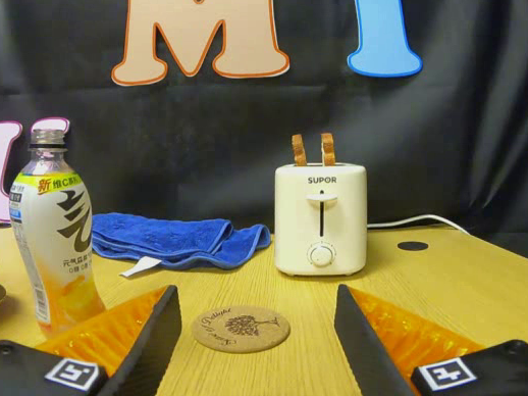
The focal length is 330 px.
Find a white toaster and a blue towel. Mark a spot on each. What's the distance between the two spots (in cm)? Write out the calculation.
White toaster: pixel (320, 192), depth ≈ 44.0 cm
Blue towel: pixel (129, 238), depth ≈ 58.8 cm
Difference across the image ≈ 36.6 cm
Depth difference = 58.8 − 44.0 = 14.8 cm
Straight-line distance = √(difference across the image² + depth difference²) = √(36.6² + 14.8²) = 39.5 cm
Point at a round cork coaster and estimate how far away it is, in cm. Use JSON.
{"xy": [234, 328], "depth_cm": 30.3}
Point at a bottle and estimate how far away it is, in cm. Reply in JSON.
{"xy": [48, 192], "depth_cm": 20.0}
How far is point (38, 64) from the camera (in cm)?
74.4
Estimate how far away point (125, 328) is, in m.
0.101
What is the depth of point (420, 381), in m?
0.062
